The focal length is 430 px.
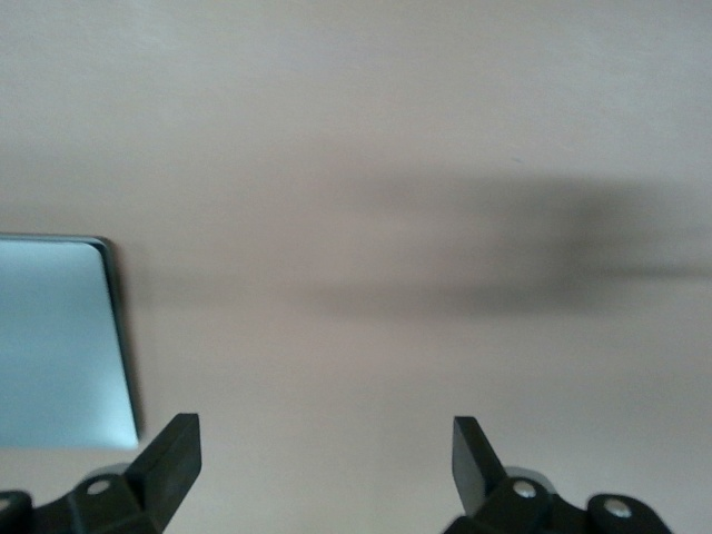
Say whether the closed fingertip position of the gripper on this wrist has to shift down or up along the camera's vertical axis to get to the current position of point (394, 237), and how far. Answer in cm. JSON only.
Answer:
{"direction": "up", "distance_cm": 8.6}

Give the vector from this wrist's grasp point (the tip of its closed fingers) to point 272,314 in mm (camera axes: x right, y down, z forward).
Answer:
(-66, -20, 216)

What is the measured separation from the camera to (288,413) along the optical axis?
0.419 metres

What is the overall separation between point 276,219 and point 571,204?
0.245m

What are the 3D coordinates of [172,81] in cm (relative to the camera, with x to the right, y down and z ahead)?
(-13.5, -13.6, 31.0)

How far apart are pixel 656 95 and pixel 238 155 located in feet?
1.072

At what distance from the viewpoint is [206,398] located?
40.8 cm

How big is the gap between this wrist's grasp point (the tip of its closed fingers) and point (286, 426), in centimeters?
28.4

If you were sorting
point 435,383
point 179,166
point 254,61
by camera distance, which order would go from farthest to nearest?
point 435,383 → point 179,166 → point 254,61

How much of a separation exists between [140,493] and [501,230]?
0.320 meters

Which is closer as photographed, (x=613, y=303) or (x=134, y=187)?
(x=134, y=187)

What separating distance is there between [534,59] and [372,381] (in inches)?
11.90

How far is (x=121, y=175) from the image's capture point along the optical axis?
1.087ft

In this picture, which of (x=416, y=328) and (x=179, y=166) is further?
(x=416, y=328)

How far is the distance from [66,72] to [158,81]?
0.064 m

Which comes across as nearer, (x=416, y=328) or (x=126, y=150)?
(x=126, y=150)

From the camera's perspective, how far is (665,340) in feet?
1.346

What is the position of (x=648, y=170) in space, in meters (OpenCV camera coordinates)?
(0.238, -0.081, 0.351)

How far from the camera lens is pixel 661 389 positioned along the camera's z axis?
431 millimetres

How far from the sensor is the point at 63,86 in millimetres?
308

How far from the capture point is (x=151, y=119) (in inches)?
12.53

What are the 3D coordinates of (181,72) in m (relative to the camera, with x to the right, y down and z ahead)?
(-0.128, -0.142, 0.309)

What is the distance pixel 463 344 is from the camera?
40.0cm

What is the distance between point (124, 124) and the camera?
0.319 m

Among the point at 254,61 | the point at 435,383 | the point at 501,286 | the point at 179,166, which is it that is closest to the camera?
the point at 254,61

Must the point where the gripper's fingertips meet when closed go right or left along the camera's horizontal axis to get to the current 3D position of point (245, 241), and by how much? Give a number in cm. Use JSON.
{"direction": "left", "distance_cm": 8.3}

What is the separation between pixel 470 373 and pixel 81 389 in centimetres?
36.0
